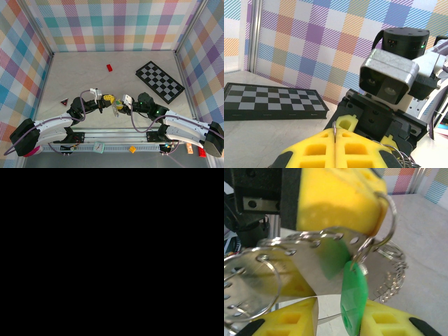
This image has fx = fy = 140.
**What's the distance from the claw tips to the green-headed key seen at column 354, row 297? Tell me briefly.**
0.026 m.

